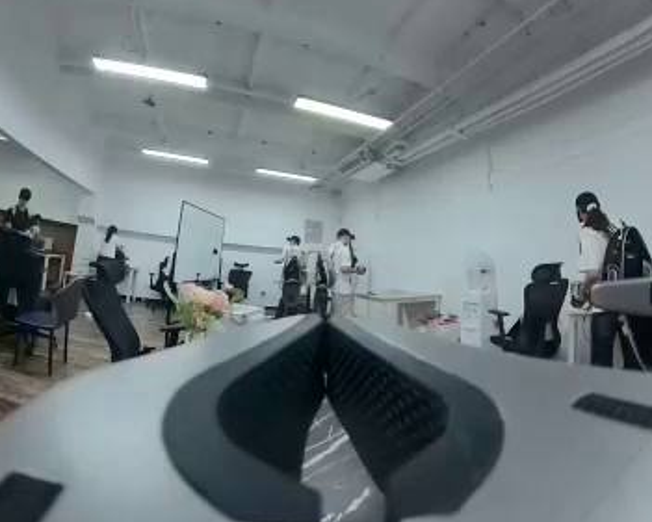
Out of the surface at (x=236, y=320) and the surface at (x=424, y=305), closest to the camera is the surface at (x=236, y=320).
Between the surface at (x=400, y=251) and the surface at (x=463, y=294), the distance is 143 cm.
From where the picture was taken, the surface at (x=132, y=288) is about 510 cm away.
